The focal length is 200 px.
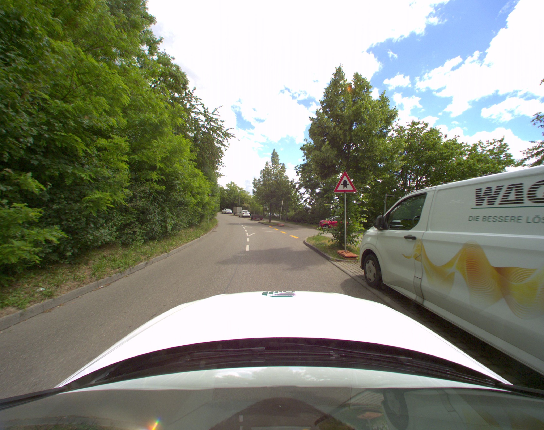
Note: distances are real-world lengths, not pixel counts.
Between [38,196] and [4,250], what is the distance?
1228 millimetres

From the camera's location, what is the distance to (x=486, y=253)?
1937 mm

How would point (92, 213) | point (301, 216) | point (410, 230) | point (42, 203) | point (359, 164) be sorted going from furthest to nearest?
point (301, 216) → point (359, 164) → point (92, 213) → point (42, 203) → point (410, 230)

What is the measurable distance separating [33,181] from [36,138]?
62 cm

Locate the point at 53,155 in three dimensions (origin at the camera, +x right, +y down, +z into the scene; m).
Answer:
(-4.02, -1.03, 3.68)

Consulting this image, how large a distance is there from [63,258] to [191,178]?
6445mm

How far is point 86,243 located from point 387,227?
247 inches

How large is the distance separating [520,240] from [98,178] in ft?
21.4

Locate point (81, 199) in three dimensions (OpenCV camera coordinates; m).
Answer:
(-3.95, -0.28, 4.15)

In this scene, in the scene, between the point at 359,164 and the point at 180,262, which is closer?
the point at 180,262

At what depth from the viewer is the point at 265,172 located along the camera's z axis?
2862 cm

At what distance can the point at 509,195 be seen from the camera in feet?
6.20

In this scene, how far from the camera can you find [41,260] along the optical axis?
10.2 feet

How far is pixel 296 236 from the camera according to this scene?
13.7m

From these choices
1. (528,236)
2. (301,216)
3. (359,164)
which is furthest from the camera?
(301,216)

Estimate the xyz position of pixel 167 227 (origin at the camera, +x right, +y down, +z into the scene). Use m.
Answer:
(-4.54, 0.56, 8.53)

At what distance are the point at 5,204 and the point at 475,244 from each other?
19.9ft

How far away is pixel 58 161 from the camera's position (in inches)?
145

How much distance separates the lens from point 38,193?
3.63m

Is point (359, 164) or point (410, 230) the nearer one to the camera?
point (410, 230)

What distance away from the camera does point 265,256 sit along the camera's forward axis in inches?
288

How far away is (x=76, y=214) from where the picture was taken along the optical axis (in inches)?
157

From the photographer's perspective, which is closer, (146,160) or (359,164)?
(146,160)
